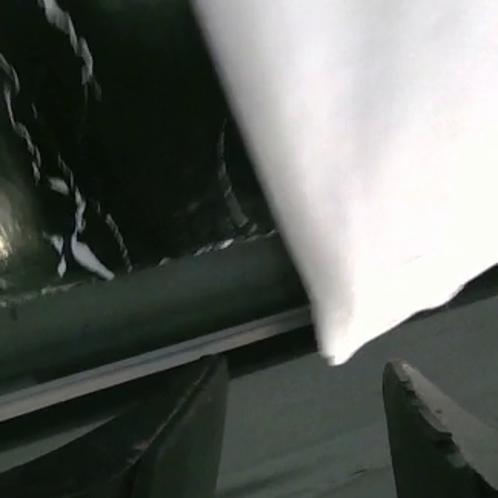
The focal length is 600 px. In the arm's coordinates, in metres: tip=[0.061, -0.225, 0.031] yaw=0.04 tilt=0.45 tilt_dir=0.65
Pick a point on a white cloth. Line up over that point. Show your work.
White cloth: pixel (458, 94)
Spot straight below the gripper: (272, 314)
Error right in the image ≈ 0.043 m
Error up in the image ≈ 0.060 m
Image right, in the arm's axes = (cos(yaw), sin(yaw)) = (cos(0.04), sin(0.04)) = (0.999, 0.040)
Image up, in the arm's axes = (-sin(yaw), cos(yaw)) = (-0.040, 0.999)
Move = error right × image right + error up × image up = 0.043 × (0.999, 0.040) + 0.060 × (-0.040, 0.999) = (0.041, 0.062) m
Target = tip + move = (0.061, -0.225) + (0.041, 0.062) = (0.102, -0.163) m
Length of the move = √(0.041² + 0.062²) = 0.074 m
Lined up to begin with (within 0.02 m)? 0.074 ≥ 0.02, so no
